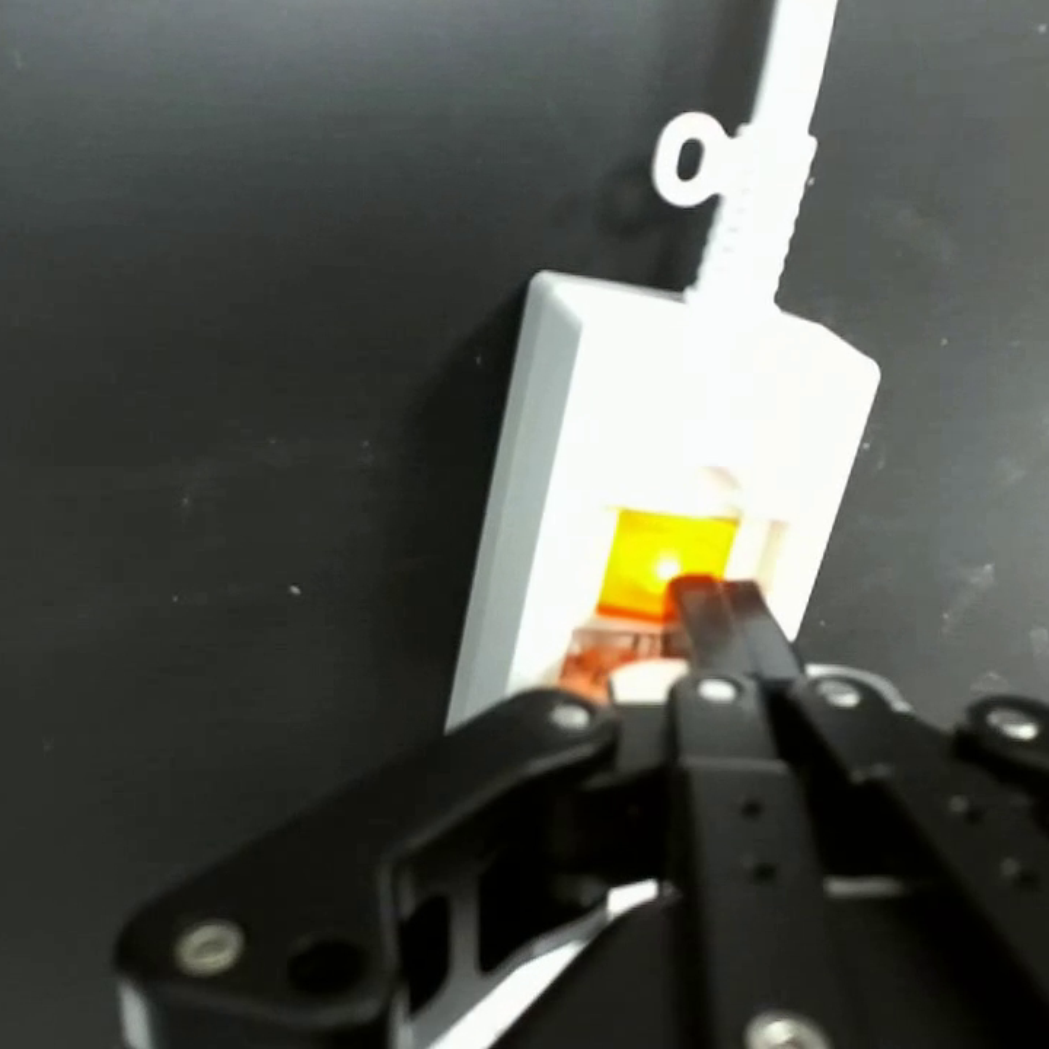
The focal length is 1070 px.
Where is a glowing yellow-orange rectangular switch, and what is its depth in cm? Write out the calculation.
Location: (653, 551)
Edges: (606, 559), (720, 575)
Size in the image = √((720 - 606)² + (575 - 559)²) = 115 px
True size ≈ 1.9 cm
Distance = focal length · true size / size in the image = 1070 · 1.9 / 115 = 17.7 cm
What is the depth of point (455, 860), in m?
0.101
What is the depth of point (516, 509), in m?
0.183
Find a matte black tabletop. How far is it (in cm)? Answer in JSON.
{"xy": [26, 437], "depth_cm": 18.1}
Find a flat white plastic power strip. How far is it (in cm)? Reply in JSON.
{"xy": [694, 401], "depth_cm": 16.5}
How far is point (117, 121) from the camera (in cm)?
16.5
